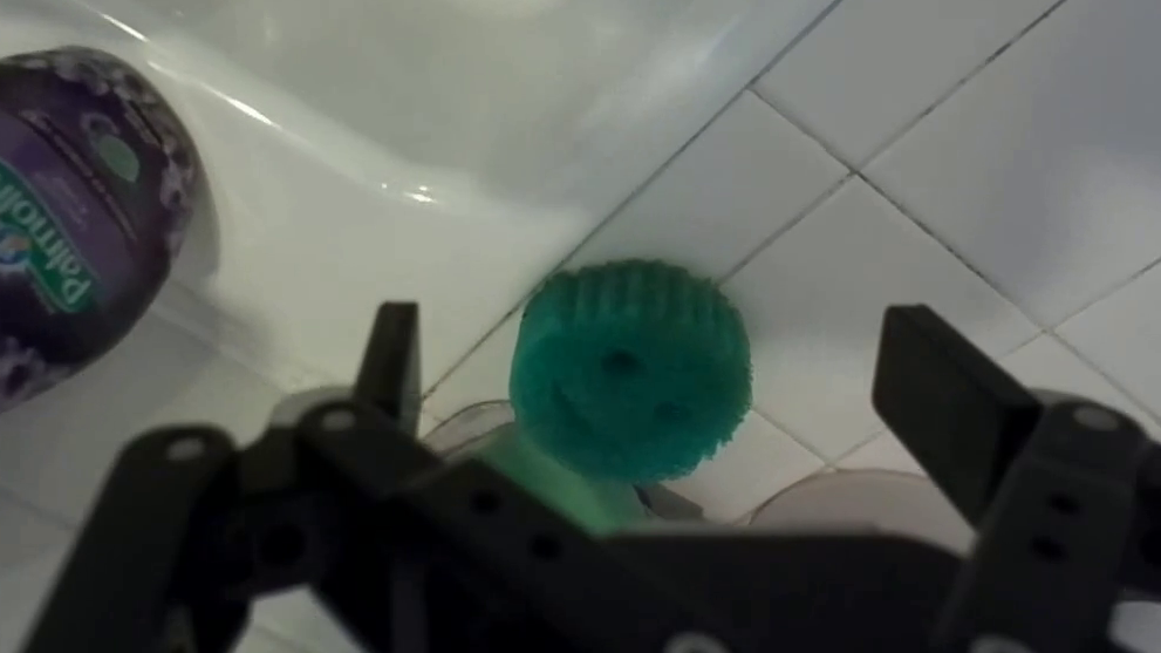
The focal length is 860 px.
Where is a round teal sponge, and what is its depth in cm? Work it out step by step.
Location: (632, 353)
Edge pixels: (511, 372), (750, 372)
Span in pixels = 750 - 511 = 239 px
Actual span: about 9.4 cm
Depth = focal length * actual span / span in pixels = 860 * 9.4 / 239 = 33.8 cm
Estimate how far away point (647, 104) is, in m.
0.322
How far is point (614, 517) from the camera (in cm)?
39.4
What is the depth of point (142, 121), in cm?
34.4
